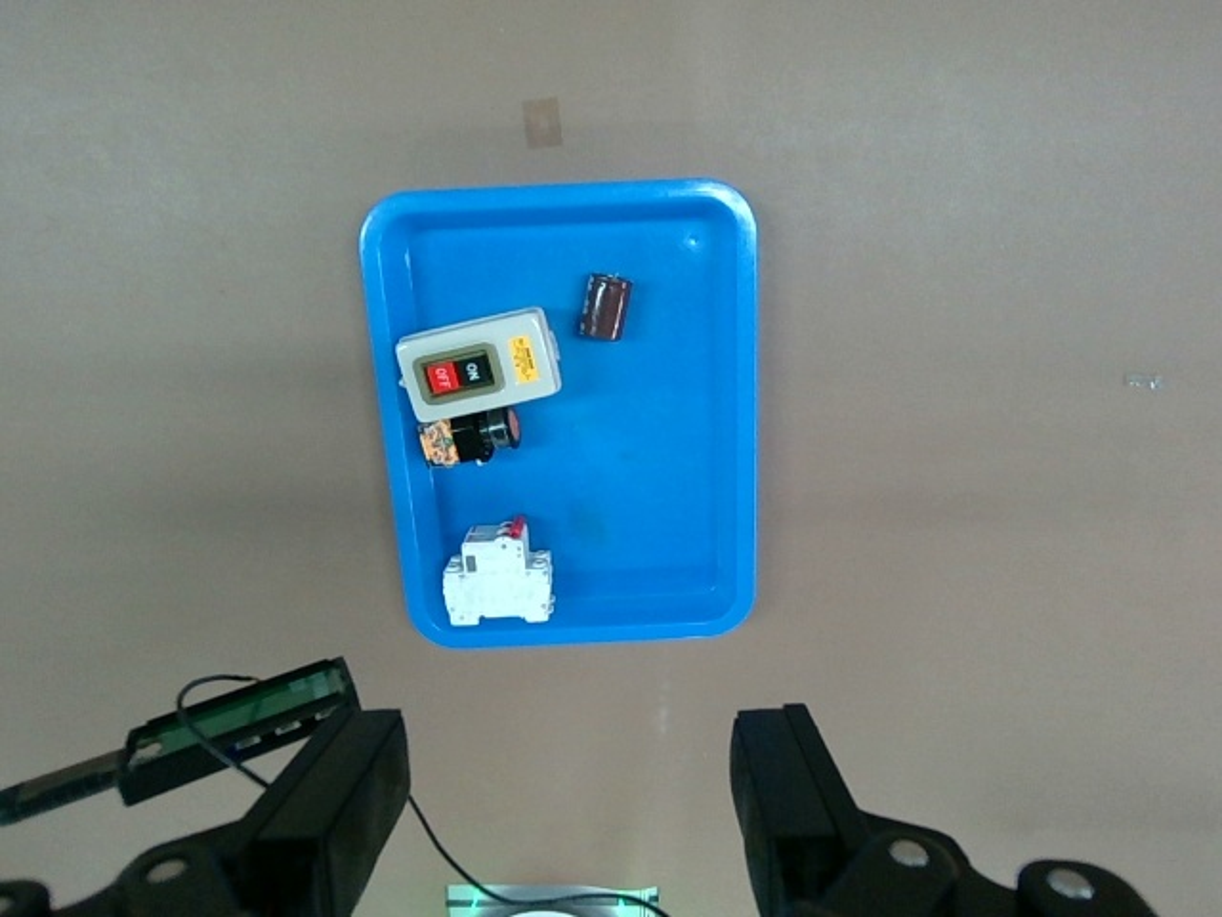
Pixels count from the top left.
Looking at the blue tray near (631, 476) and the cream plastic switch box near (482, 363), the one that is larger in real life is the blue tray.
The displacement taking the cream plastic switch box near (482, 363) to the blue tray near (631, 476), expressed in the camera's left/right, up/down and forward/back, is 9.9 cm to the right, 7.5 cm down and 8.0 cm forward.
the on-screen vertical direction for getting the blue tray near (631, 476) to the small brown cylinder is up
